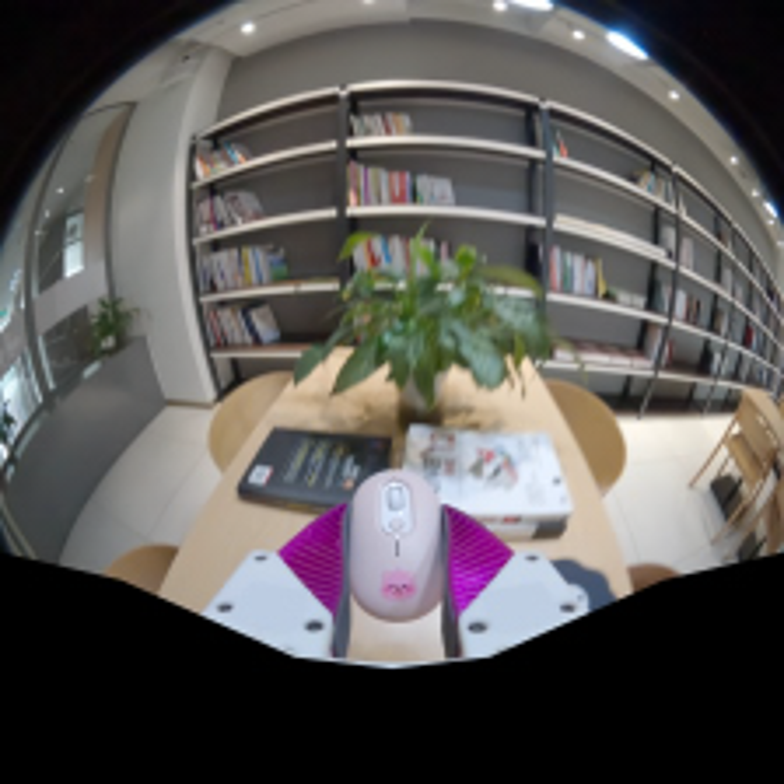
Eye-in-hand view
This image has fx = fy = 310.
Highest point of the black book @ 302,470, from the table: 0.03 m
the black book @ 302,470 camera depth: 0.49 m
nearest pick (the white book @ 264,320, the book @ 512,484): the book
